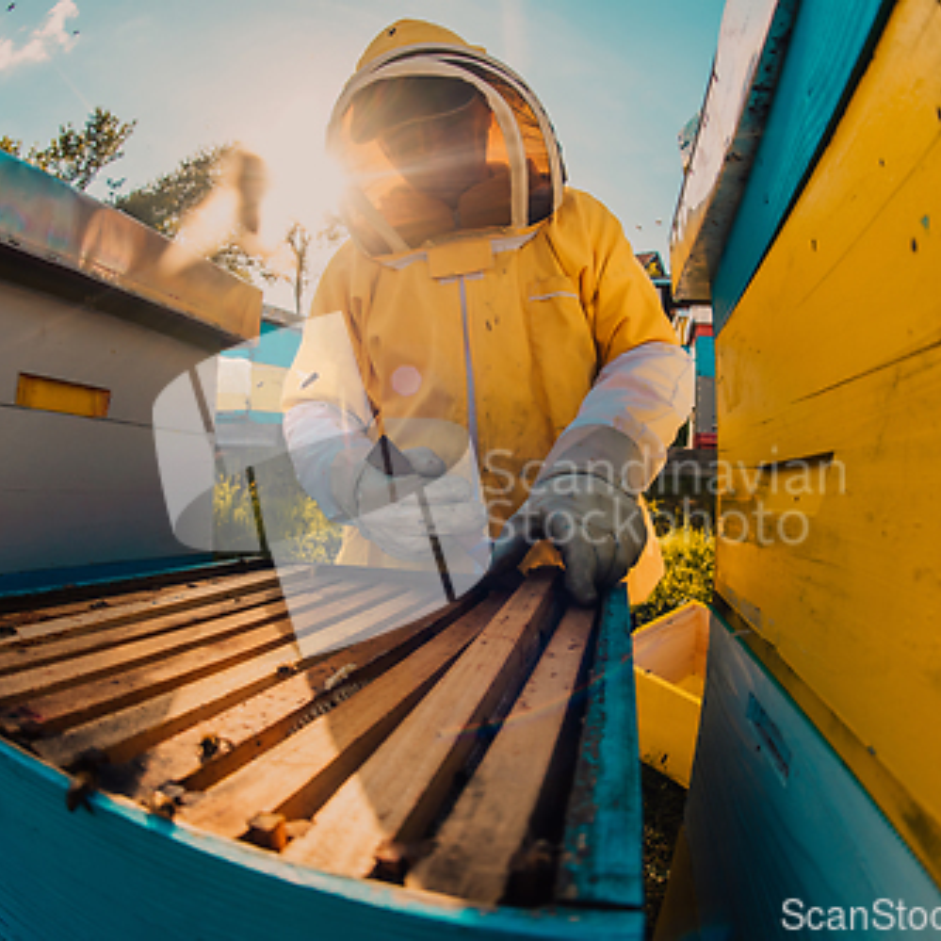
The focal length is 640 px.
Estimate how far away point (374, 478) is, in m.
0.87
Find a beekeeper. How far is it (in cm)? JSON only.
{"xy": [476, 332], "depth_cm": 88.3}
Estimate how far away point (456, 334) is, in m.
0.90
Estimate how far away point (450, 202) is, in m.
0.93
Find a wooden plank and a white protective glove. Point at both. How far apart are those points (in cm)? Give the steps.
Wooden plank: at (199, 665), depth ≈ 51.9 cm
White protective glove: at (589, 510), depth ≈ 70.2 cm
Difference in the image plane ≈ 37.0 cm
Depth difference = 70.2 − 51.9 = 18.3 cm
Total distance = √(difference in the image plane² + depth difference²) = √(37.0² + 18.3²) = 41.3 cm
